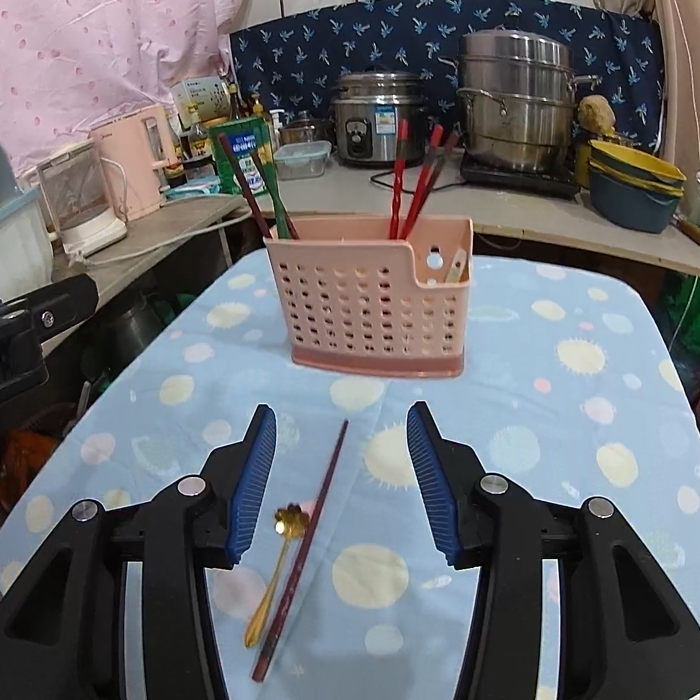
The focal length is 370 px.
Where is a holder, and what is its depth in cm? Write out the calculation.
Pixel: (366, 300)
Edges: (279, 296), (468, 296)
Size in pixels = 468 - 279 = 189 px
Physical size ≈ 17.8 cm
Distance from the camera = focal length * physical size / size in pixels = 370 * 17.8 / 189 = 34.8 cm
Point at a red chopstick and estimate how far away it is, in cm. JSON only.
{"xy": [273, 636], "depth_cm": 18.0}
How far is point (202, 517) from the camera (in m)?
0.069
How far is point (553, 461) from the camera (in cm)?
26.3
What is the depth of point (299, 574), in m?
0.221
